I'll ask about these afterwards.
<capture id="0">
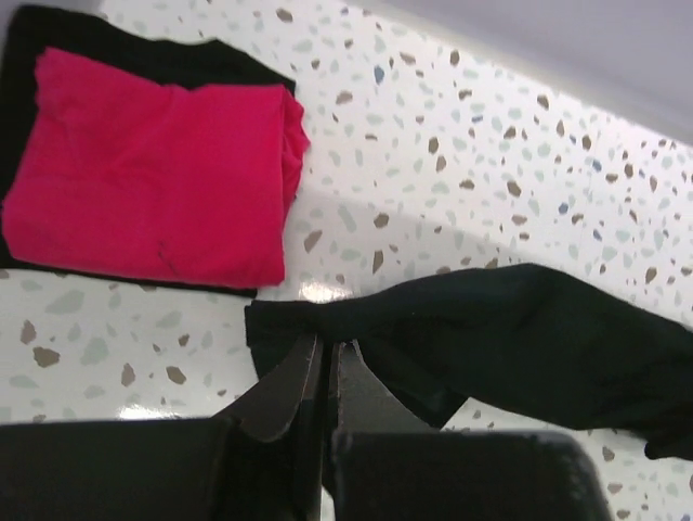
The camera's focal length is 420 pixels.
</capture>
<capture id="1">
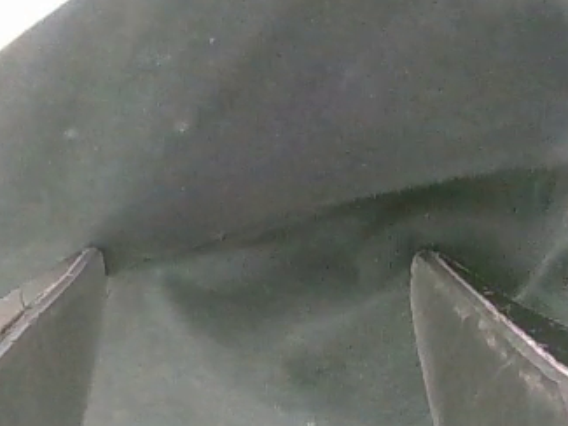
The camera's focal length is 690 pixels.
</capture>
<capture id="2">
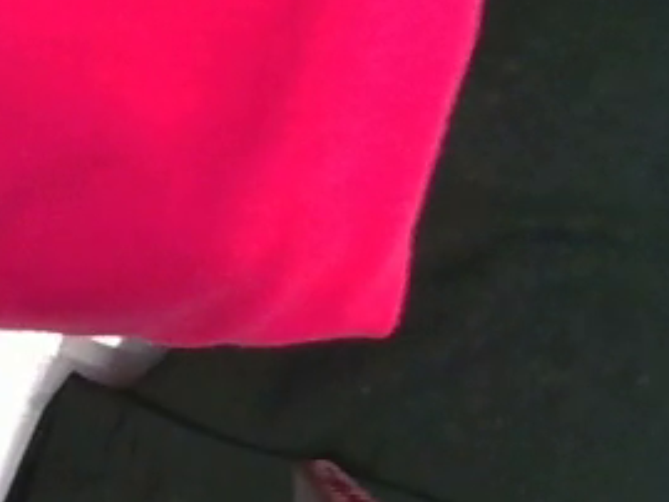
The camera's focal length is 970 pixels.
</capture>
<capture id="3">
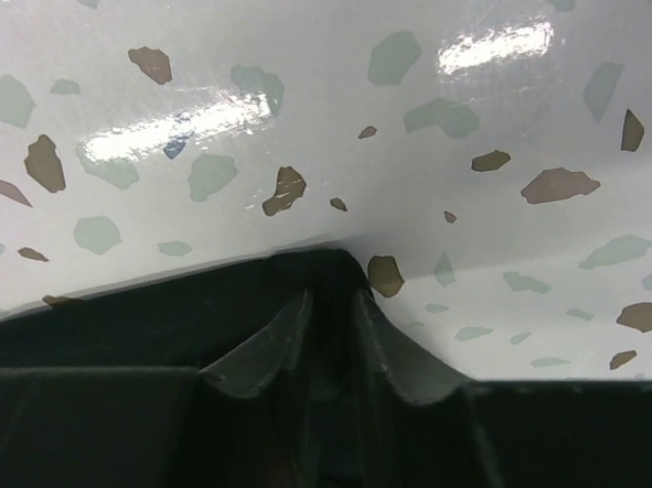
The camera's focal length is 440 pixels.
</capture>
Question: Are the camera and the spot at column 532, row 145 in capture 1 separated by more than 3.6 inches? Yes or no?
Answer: Yes.

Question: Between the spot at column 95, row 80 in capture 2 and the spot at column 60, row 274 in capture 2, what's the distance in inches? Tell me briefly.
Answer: Roughly 1.2 inches.

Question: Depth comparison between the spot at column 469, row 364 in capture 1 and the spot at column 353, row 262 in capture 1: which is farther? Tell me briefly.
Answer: The spot at column 353, row 262 in capture 1, by depth.

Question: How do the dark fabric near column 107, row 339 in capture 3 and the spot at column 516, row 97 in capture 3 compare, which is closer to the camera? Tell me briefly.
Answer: The spot at column 516, row 97 in capture 3, it seems.

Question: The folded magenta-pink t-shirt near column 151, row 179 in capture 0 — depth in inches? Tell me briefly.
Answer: Roughly 14.3 inches.

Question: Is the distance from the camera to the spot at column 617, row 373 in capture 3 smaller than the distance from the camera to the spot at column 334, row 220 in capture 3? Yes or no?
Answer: No.

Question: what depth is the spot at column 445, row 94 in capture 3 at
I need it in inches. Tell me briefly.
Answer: About 4.3 inches from the camera.

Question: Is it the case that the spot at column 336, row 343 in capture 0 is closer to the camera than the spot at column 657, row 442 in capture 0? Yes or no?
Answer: Yes.

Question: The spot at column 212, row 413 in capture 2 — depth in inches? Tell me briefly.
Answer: Looks like 9.1 inches.

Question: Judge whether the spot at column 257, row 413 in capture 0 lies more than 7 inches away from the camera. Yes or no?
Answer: No.

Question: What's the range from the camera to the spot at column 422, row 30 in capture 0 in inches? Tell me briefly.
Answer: Somewhere near 20.0 inches.

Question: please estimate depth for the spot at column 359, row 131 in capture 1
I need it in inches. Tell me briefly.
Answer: Roughly 4.7 inches from the viewpoint.

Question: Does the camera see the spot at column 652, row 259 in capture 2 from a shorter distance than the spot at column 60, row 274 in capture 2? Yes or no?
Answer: No.

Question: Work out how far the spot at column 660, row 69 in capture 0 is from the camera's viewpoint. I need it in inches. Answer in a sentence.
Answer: That's 20.6 inches.

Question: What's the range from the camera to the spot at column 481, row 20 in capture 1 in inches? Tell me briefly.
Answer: About 4.2 inches from the camera.

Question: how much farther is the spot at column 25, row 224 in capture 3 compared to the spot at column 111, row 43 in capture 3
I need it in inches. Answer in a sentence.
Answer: The gap is 1.6 inches.

